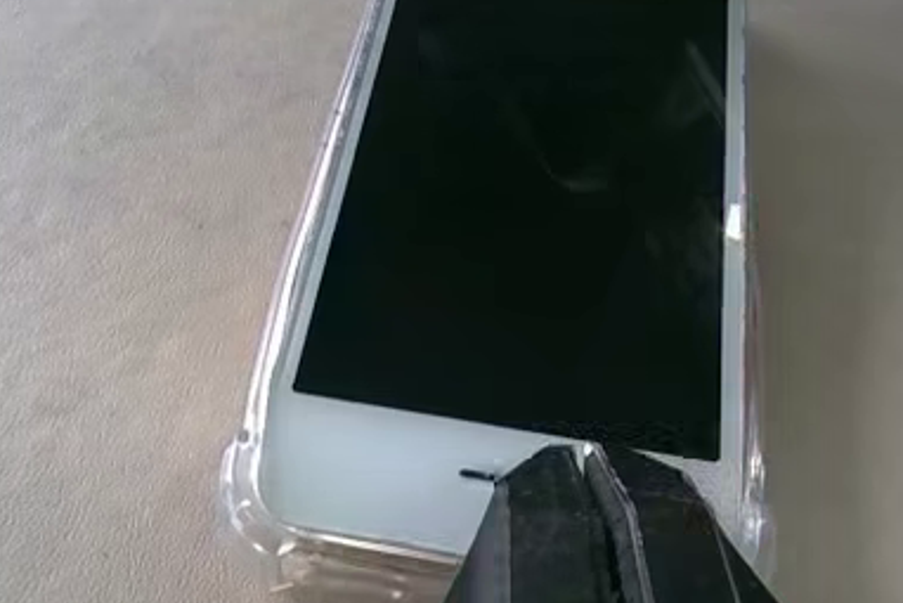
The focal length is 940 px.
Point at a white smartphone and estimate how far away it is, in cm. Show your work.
Position in the image: (518, 280)
Opposite edges: (313, 195), (741, 237)
Size in the image = √((741 - 313)² + (237 - 195)²) = 430 px
True size ≈ 5.9 cm
Distance from the camera = focal length · true size / size in the image = 940 · 5.9 / 430 = 12.9 cm
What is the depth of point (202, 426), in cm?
12.3
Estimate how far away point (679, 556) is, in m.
0.069
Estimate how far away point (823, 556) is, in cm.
12.0
